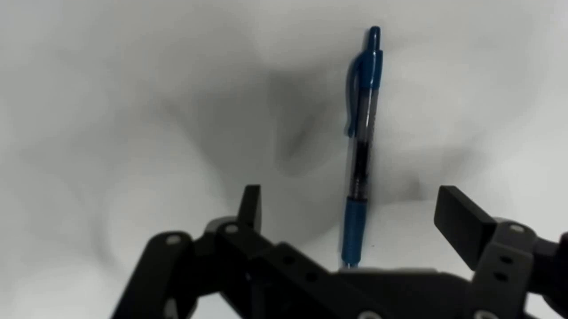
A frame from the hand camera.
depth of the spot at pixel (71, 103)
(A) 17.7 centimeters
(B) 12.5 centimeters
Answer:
A
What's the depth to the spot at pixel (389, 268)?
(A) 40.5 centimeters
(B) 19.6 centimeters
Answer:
B
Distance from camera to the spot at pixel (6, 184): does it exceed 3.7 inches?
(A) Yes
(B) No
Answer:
A
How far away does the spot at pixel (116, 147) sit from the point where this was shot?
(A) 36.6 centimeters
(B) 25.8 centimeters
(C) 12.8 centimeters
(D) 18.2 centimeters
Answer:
D
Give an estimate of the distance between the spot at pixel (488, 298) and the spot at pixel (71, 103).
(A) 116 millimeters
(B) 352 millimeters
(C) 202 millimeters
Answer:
C
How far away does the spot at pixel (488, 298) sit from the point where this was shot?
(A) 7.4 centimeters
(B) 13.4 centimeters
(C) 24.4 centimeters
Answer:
A
